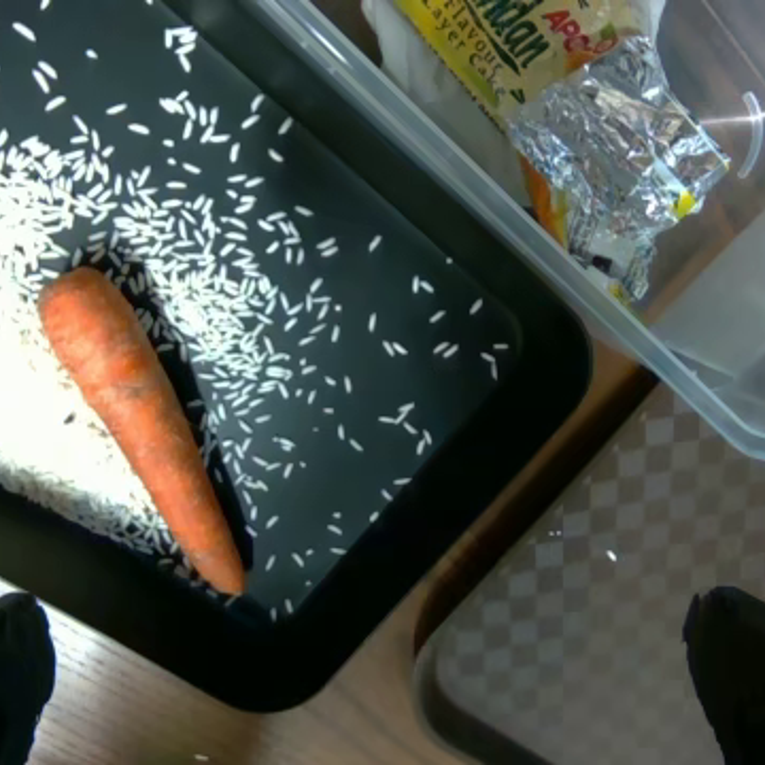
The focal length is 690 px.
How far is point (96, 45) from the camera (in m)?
0.218
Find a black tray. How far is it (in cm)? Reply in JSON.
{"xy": [262, 661], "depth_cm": 28.3}
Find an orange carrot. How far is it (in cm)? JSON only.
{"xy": [92, 328], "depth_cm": 21.8}
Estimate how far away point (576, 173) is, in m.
0.218
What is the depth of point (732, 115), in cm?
25.5
